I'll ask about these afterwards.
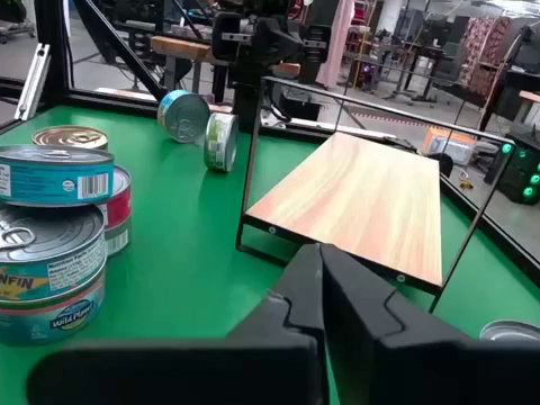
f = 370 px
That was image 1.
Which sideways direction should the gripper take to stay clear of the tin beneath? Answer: right
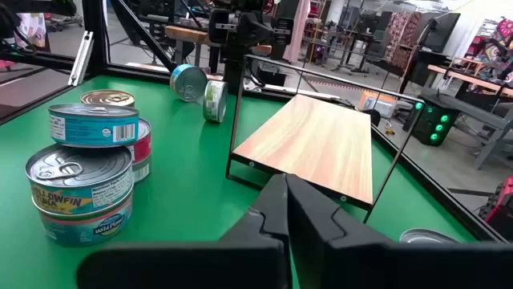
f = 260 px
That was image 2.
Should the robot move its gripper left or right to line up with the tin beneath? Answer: left
